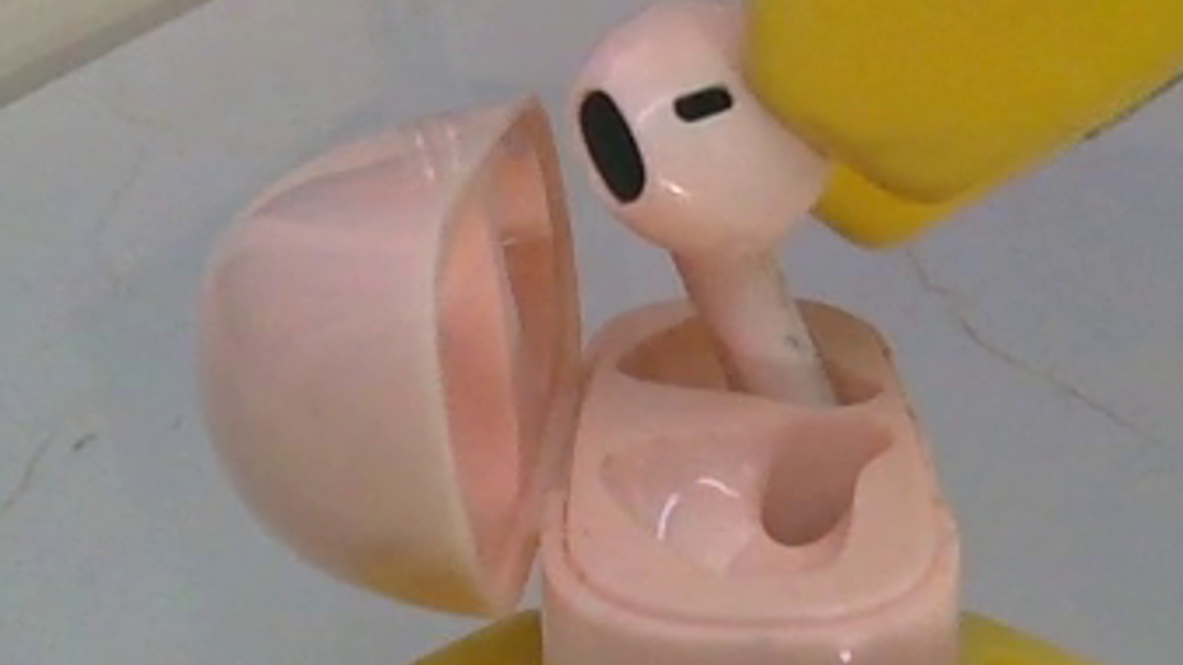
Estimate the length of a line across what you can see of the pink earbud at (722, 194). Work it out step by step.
Actual size ≈ 2.4 cm
Endpoints: (629, 23), (828, 389)
Size in the image = √((828 − 629)² + (389 − 23)²) = 417 px
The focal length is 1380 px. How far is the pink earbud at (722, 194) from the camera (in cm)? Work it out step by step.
Depth = focal length × actual size ÷ size in the image = 1380 × 2.4 ÷ 417 = 7.9 cm
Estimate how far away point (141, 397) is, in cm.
38.0
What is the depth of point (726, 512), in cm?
7.2
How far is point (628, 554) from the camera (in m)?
0.068
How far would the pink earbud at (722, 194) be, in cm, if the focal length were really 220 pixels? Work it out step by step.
Depth = focal length × actual size ÷ size in the image = 220 × 2.4 ÷ 417 = 1.3 cm
